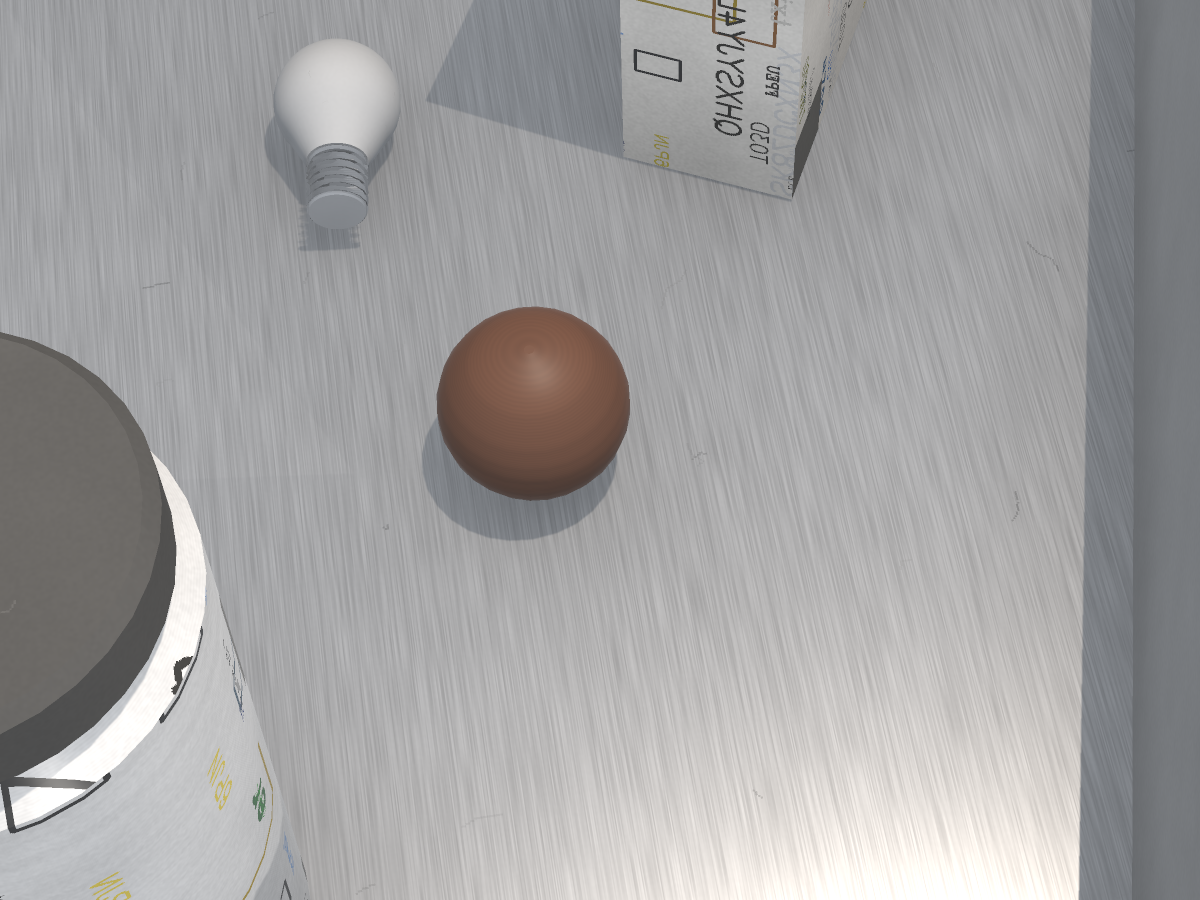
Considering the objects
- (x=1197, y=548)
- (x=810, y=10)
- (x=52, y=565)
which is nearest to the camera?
(x=52, y=565)

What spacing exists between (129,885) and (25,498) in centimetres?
5.9

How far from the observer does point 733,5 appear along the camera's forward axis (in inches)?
18.18

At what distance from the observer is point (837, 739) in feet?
1.455

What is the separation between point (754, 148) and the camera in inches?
19.45

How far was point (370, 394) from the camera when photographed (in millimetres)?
483

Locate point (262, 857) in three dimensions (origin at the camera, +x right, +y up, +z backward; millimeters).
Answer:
(-49, -60, -376)

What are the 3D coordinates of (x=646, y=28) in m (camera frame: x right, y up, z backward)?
(0.009, 0.078, -0.475)

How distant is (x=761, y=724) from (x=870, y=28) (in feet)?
0.523

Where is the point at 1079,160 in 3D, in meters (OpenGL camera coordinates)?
(0.095, 0.057, -0.508)

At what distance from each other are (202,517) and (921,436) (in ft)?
0.436

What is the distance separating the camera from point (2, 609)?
303mm

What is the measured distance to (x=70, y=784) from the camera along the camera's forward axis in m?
0.311

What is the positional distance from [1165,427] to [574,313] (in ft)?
0.387

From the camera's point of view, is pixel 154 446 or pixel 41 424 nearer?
pixel 41 424

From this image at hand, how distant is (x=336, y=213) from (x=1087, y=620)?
0.160 m

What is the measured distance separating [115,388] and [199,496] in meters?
0.030

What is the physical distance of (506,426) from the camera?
0.444 metres

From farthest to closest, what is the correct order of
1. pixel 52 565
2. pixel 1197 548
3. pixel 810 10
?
1. pixel 810 10
2. pixel 1197 548
3. pixel 52 565

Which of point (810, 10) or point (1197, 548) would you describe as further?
point (810, 10)

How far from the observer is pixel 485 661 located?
453 mm

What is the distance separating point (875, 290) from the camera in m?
0.493
